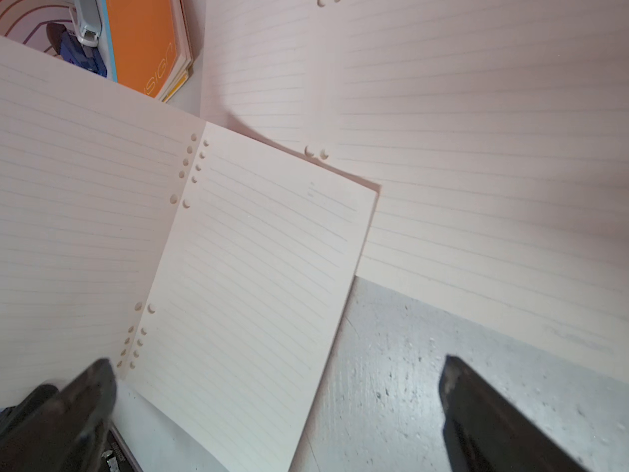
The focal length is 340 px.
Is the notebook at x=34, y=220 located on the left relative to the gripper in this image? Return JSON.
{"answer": true}

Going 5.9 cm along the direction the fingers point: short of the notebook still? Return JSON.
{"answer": true}

